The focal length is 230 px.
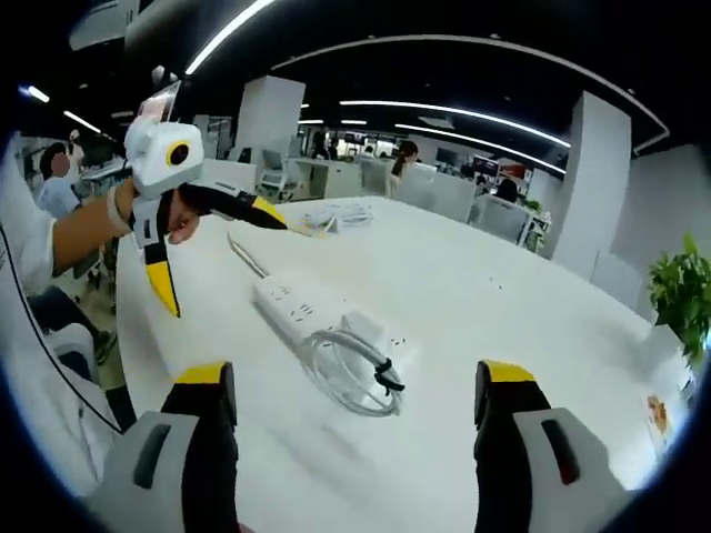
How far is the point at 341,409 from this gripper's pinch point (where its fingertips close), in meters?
0.09

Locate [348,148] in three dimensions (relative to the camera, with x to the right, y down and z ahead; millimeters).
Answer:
(-133, -2475, 4514)

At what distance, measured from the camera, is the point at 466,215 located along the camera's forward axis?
112.9 cm

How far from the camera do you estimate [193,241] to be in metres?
0.42

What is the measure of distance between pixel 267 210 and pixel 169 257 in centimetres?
27.9

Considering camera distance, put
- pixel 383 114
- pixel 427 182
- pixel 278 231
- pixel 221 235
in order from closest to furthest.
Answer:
pixel 221 235 < pixel 278 231 < pixel 427 182 < pixel 383 114

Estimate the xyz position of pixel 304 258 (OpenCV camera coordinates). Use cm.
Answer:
(-9.2, -1.4, 43.1)

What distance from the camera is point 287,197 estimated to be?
3143mm

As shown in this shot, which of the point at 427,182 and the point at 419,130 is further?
the point at 419,130

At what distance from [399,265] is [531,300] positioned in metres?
0.32

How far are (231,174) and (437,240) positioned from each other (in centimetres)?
194.2

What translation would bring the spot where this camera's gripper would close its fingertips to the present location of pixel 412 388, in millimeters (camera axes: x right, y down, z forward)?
(47, 67, 79)

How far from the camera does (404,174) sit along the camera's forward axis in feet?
4.41

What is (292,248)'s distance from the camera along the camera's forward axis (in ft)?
1.51

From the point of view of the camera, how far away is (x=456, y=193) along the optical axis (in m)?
1.15

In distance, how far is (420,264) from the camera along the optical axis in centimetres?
48.3

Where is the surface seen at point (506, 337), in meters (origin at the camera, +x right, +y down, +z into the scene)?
(0.232, 0.110, 0.294)

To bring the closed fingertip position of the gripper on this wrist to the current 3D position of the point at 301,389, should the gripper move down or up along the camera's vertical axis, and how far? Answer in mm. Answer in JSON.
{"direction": "down", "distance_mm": 59}

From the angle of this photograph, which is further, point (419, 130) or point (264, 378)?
point (419, 130)

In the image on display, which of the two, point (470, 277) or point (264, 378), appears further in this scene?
point (470, 277)

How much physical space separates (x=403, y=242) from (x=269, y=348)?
0.45m

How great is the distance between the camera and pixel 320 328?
234 mm

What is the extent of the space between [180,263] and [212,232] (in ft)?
0.53

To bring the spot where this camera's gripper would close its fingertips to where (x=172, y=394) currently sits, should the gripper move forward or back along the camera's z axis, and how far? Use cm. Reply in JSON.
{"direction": "back", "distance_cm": 6.5}

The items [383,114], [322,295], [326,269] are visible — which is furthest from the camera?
[383,114]

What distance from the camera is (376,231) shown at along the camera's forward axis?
2.104 ft

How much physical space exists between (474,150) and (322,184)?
11.119 ft
